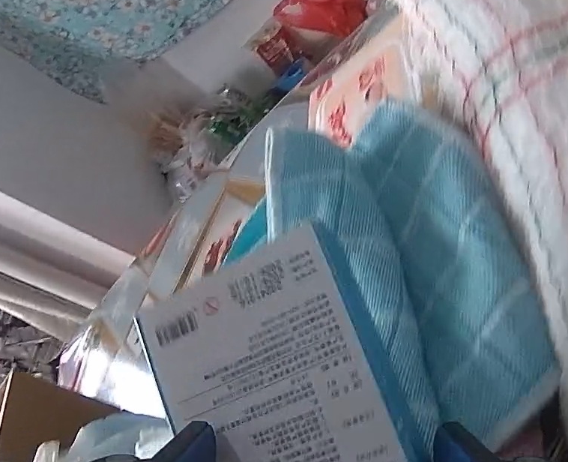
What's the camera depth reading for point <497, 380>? That's 0.142 m.
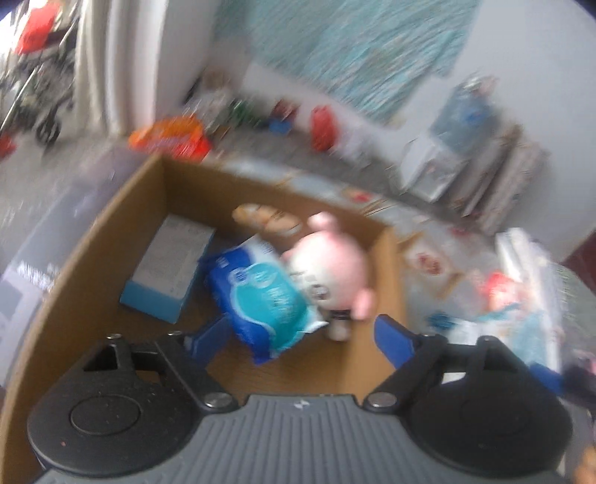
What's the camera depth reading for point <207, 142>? That's 1.275 m.
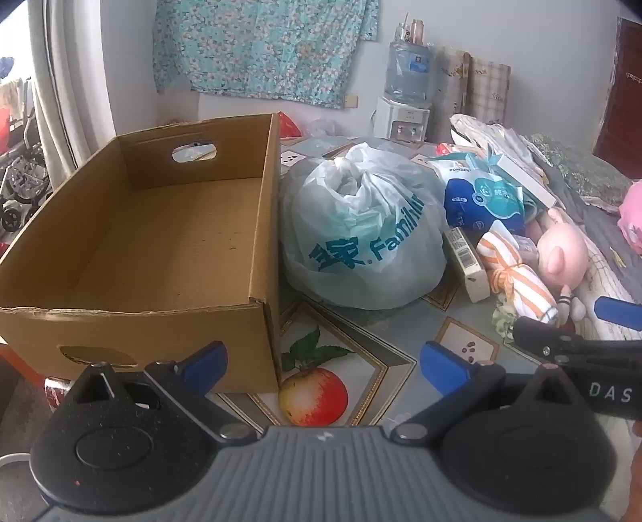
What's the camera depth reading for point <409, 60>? That's 1.286 m.
